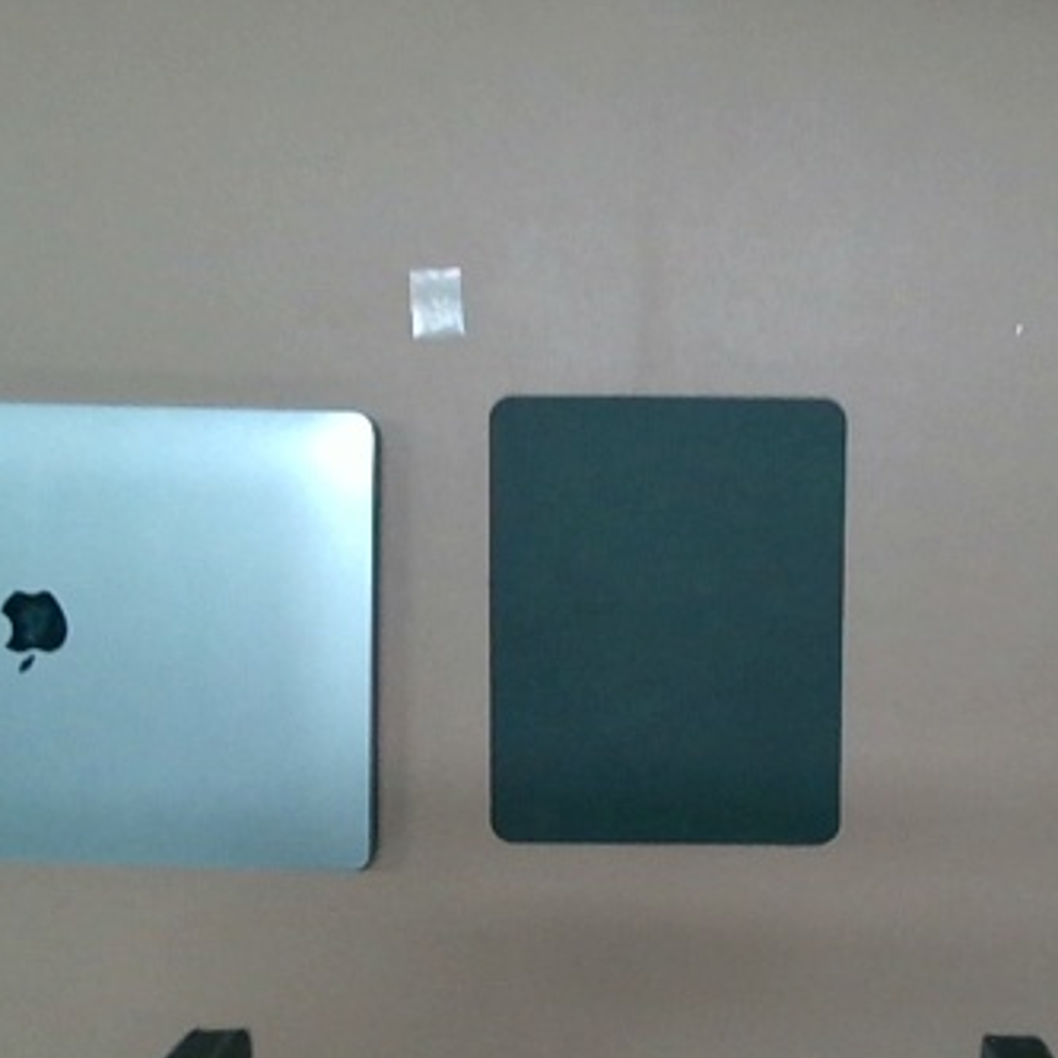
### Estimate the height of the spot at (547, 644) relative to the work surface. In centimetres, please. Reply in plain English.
Measured up from the work surface, the spot at (547, 644) is at 0.0 centimeters.

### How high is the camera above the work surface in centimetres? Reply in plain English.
The lens's height over the work surface is 56.7 centimeters.

